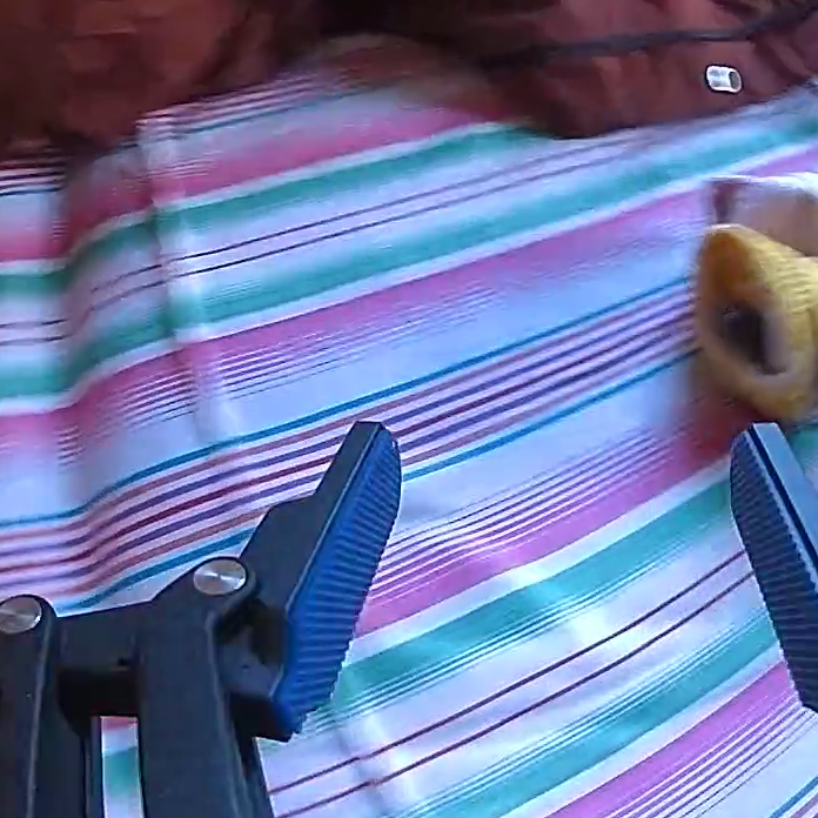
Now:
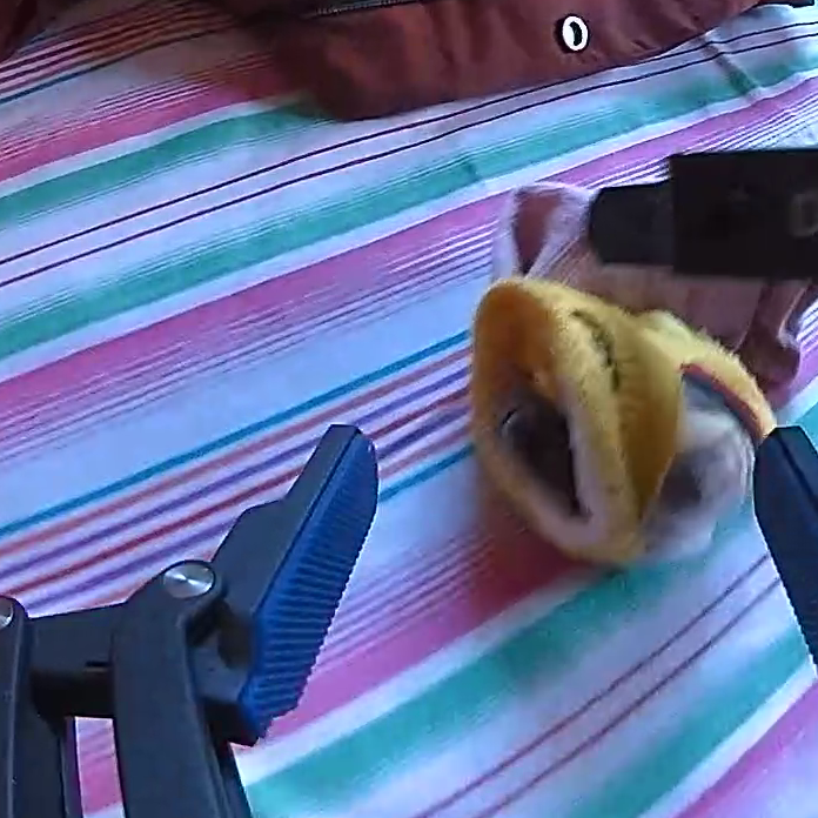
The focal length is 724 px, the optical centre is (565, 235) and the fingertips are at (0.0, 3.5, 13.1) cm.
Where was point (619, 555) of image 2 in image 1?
[800, 406]
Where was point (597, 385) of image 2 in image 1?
[782, 288]
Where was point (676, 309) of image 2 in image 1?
out of view
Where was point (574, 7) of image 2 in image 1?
[721, 59]
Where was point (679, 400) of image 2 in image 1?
out of view
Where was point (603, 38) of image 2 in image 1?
[742, 82]
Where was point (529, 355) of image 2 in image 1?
[734, 275]
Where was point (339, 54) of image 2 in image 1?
[559, 90]
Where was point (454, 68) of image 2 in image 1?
[641, 103]
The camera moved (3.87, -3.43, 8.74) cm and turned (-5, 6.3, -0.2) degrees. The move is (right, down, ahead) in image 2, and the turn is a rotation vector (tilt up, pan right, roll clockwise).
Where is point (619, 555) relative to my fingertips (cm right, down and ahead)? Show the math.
Match in image 1: (800, 406)
Lens distortion: large, but it mostly cancels out here
With the camera's turn undone = (800, 406) rotated by (5, -6.3, 0.2) degrees = (711, 337)
Disparity in y = 337 - 555 = -218 px
Pixels from centre = 337 - 235 = 102 px
Depth = (focal length * move down - pixels from centre * move ahead) / disparity = (724 * (-3.43) - 102 * 8.74) / (-218) = (-2483.32 - 891.48) / (-218) = -3374.8 / (-218) = 15.5 cm
Right of the camera: about 1.2 cm
Down from the camera: about 7.4 cm
From the fingertips = (right, down, depth) - fingertips = (1.2, 7.4, 15.5) - (0.0, 3.5, 13.1) = (1.2, 3.9, 2.4) cm
Is that point where the fingertips would close? no
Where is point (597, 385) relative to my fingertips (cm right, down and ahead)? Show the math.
Match in image 1: (782, 288)
Lens distortion: small
With the camera's turn undone = (782, 288) rotated by (5, -6.3, 0.2) degrees = (697, 225)
Disparity in y = 225 - 385 = -160 px
Pixels from centre = 225 - 235 = -10 px
Depth = (focal length * move down - pixels from centre * move ahead) / disparity = (724 * (-3.43) - (-10) * 8.74) / (-160) = (-2483.32 - (-87.4)) / (-160) = -2395.92 / (-160) = 15.0 cm
Right of the camera = (x - centre x) * depth / focal length = (597 - 565) * 15.0 / 724 = 0.7 cm
Down from the camera = (y - centre y) * depth / focal length = (385 - 235) * 15.0 / 724 = 3.1 cm
From the fingertips = (right, down, depth) - fingertips = (0.7, 3.1, 15.0) - (0.0, 3.5, 13.1) = (0.7, -0.4, 1.9) cm
Is that point where the fingertips would close? no
